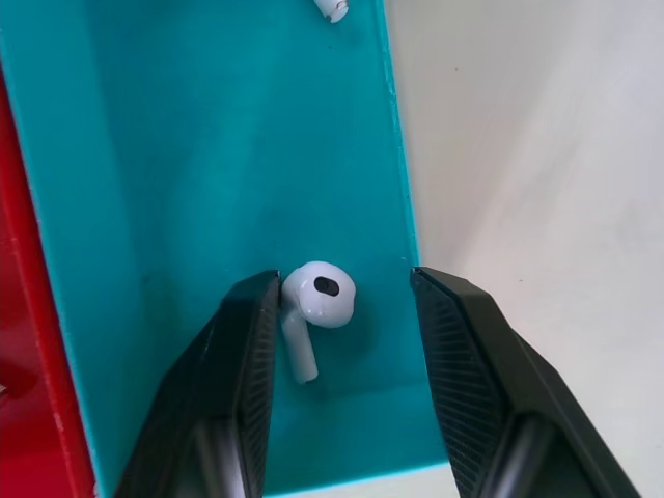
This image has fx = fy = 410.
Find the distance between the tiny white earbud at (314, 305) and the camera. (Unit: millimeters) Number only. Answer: 99
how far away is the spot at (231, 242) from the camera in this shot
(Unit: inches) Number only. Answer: 4.2
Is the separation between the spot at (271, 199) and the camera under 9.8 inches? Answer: yep
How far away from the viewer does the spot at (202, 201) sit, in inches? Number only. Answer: 4.2
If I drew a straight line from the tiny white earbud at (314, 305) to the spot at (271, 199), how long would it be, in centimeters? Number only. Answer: 3.0
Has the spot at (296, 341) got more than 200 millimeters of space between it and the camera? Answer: nope
